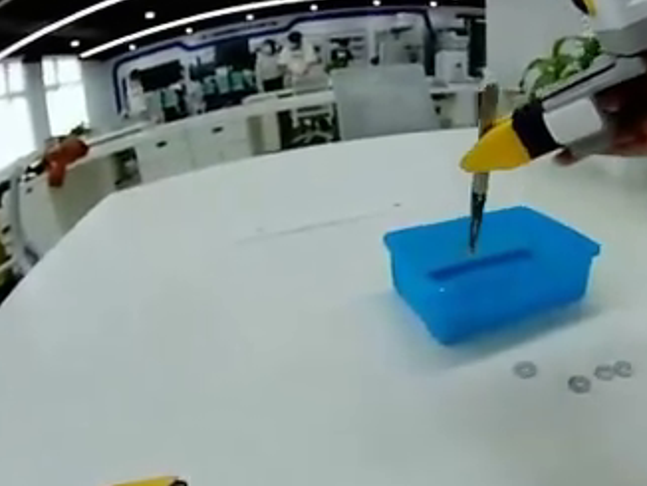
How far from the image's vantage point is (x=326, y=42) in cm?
493.1

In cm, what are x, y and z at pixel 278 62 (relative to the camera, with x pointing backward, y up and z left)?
(-498.8, 228.8, 65.9)

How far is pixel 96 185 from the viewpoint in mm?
2997

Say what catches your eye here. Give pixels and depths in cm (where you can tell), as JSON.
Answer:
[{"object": "container", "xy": [491, 268]}, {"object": "washers", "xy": [576, 383], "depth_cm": 23.9}, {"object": "tweezers", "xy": [475, 219], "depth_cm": 27.8}]

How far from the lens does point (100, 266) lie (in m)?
0.598

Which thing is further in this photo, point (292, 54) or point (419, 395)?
point (292, 54)

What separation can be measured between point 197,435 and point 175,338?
0.445 feet

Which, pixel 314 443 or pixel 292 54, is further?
pixel 292 54

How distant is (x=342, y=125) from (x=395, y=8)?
13.406ft

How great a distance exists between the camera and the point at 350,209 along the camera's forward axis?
62.3cm

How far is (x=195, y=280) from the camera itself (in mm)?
490

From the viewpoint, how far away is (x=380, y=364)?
304 millimetres

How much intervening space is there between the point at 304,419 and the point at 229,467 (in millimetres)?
62

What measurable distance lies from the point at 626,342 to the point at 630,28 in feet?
0.795

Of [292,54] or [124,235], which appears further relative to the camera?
[292,54]

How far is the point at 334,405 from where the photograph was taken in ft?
0.896

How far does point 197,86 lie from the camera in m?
5.080

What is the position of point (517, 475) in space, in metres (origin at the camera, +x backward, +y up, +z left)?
(-0.190, -0.131, -0.104)
